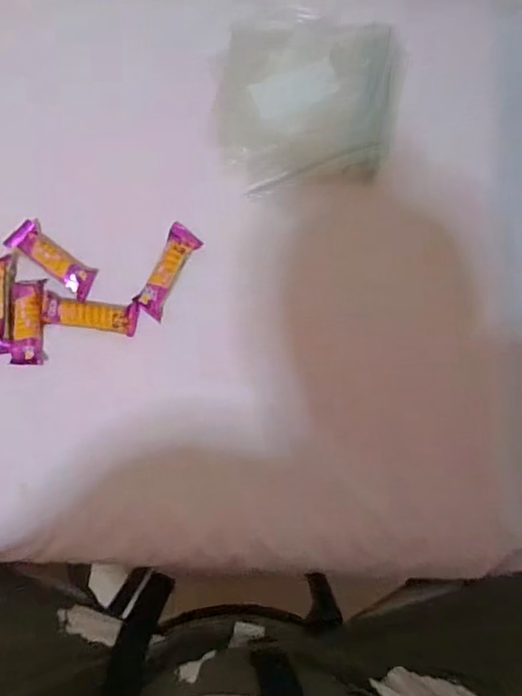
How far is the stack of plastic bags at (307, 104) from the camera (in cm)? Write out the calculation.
Edge pixels: (215, 100), (397, 100)
Real size: about 17.8 cm
Size in pixels = 397 - 215 = 182 px
Focal length: about 530 px
Depth = focal length * real size / size in pixels = 530 * 17.8 / 182 = 51.8 cm
